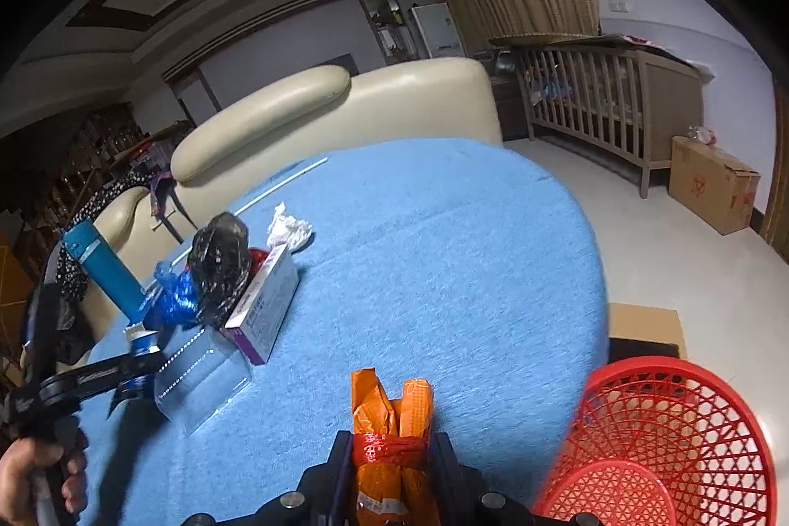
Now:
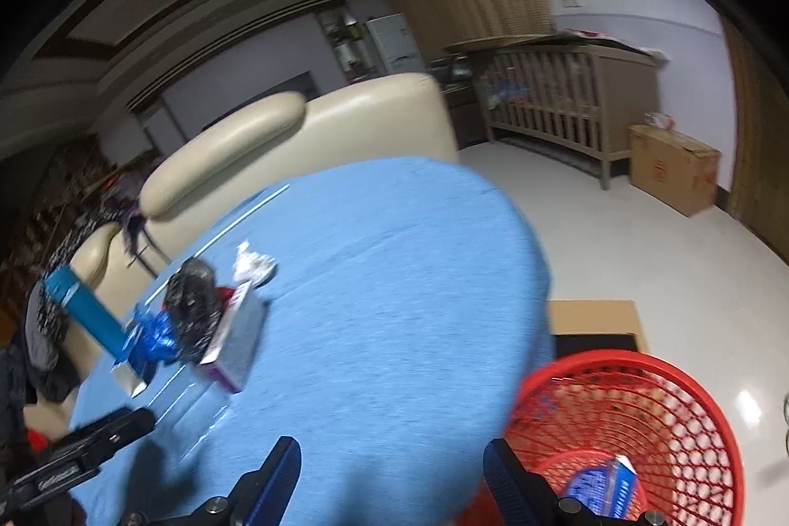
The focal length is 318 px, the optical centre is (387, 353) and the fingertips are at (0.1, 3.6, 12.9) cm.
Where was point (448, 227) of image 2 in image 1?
[506, 209]
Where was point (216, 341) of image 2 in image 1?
[242, 304]
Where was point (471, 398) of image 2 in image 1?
[536, 393]
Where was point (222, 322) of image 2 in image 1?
[252, 285]
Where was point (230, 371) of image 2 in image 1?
[256, 339]
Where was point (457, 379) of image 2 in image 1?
[521, 369]
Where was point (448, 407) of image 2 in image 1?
[511, 401]
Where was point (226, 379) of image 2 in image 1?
[250, 348]
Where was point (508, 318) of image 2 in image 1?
[576, 308]
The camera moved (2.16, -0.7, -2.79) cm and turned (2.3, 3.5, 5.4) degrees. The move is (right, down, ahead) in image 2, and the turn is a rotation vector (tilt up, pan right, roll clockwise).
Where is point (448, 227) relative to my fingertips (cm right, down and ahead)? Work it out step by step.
In image 1: (506, 209)
Lens distortion: too large to triangulate
Depth by eye ≈ 31.0 cm
Right of the camera ≈ 6.4 cm
Down from the camera ≈ -13.2 cm
From the fingertips = (right, down, depth) − fingertips = (6.4, -13.2, 31.0) − (0.1, 3.6, 12.9) = (6.3, -16.8, 18.1) cm
Between the fingers? no
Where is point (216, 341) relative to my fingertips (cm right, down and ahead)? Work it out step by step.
In image 1: (242, 304)
Lens distortion: too large to triangulate
Depth by eye ≈ 24.2 cm
Right of the camera ≈ -14.5 cm
Down from the camera ≈ -1.1 cm
From the fingertips = (right, down, depth) − fingertips = (-14.5, -1.1, 24.2) − (0.1, 3.6, 12.9) = (-14.6, -4.7, 11.3) cm
Between the fingers? no
